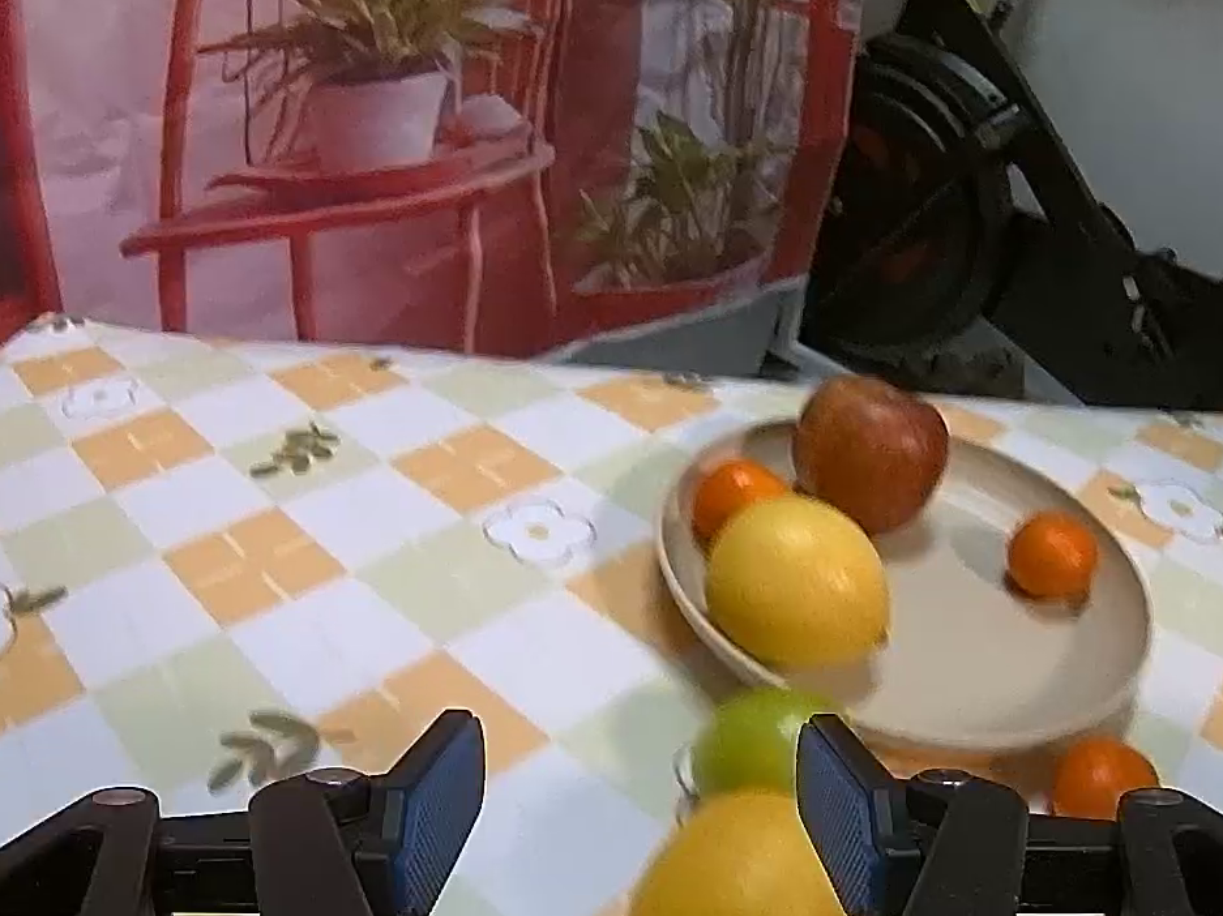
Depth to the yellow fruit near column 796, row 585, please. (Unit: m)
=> 0.303 m
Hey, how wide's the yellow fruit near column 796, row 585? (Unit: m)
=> 0.058 m
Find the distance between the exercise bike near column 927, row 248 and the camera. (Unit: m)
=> 1.341 m
